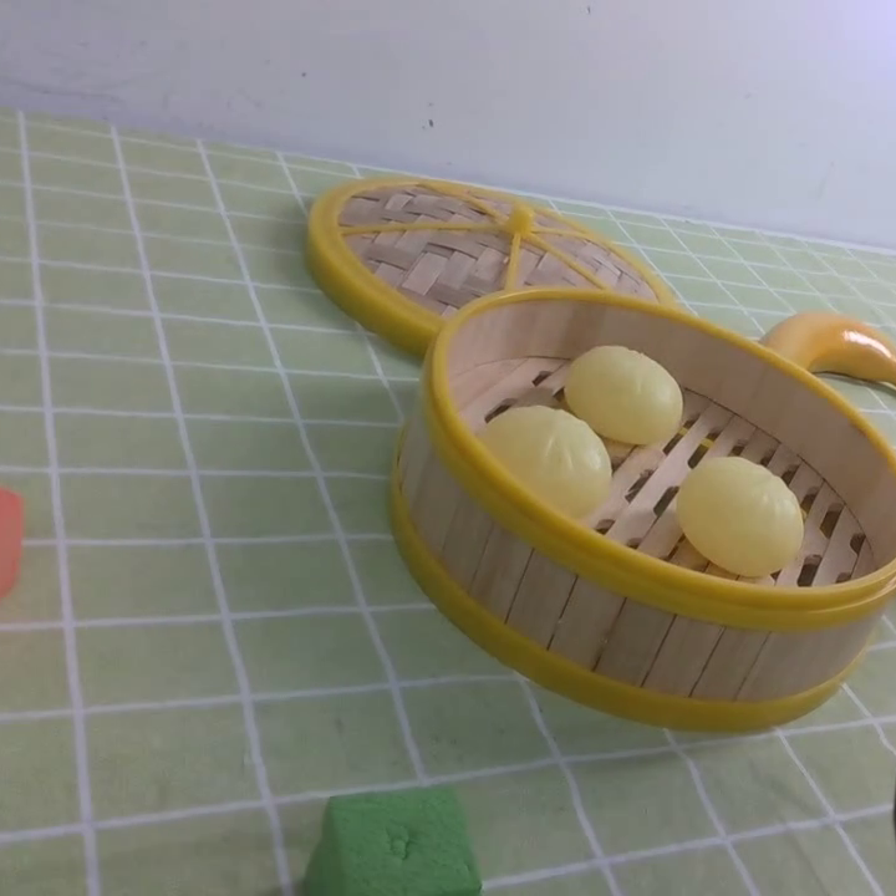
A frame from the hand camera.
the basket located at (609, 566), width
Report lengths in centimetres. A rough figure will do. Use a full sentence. In reality, the basket located at (609, 566) is 19 centimetres wide.
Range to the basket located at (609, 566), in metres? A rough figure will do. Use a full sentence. From where the picture was taken, the basket located at (609, 566) is about 0.37 metres away.
